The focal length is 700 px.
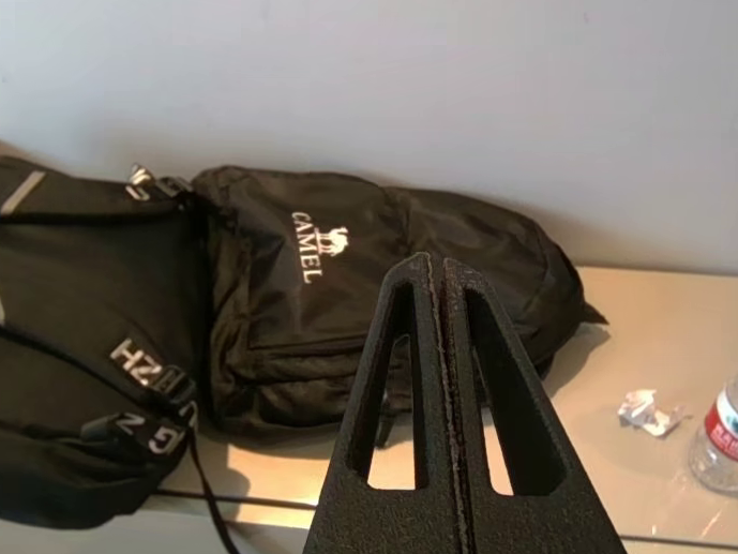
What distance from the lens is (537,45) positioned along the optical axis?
652 mm

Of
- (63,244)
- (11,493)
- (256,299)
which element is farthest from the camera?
(256,299)

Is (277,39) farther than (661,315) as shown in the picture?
No

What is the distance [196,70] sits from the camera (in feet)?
2.369

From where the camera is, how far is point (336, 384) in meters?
0.651

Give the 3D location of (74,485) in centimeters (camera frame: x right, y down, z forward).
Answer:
(-22.6, 16.1, 53.2)

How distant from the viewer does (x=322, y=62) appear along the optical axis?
0.696 m

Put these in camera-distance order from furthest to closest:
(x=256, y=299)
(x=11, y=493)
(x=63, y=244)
(x=256, y=299), (x=63, y=244), (x=11, y=493)

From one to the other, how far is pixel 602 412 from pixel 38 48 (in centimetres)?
68.7

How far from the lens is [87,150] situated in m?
0.822

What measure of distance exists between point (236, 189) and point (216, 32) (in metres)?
0.159

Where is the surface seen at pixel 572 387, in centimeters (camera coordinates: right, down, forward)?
(21.1, 11.5, 71.8)

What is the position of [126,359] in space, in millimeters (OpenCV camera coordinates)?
(-195, 67, 562)

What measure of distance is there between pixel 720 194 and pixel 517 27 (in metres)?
0.300

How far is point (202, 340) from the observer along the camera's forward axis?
26.89 inches

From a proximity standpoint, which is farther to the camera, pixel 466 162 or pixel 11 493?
pixel 466 162

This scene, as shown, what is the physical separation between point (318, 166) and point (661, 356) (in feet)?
1.409

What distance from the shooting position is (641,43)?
637 mm

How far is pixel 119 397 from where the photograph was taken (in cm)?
55.1

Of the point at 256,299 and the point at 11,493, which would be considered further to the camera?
the point at 256,299

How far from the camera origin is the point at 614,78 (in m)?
0.665

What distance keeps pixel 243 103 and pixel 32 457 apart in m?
0.406

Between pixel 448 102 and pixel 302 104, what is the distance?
0.151 m
